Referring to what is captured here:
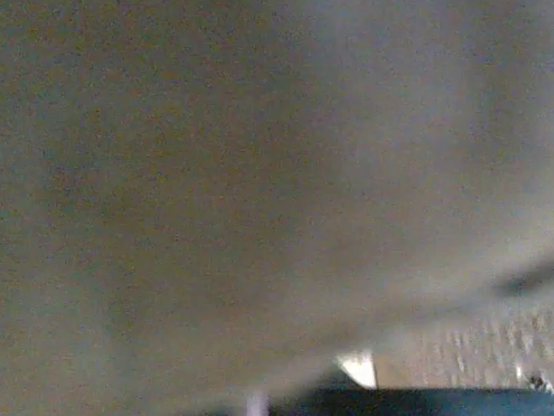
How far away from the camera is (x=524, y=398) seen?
0.035 metres

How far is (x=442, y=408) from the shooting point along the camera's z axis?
0.033 meters

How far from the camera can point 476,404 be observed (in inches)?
1.33

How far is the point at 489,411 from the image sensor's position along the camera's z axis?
0.108ft

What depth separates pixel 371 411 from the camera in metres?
0.034
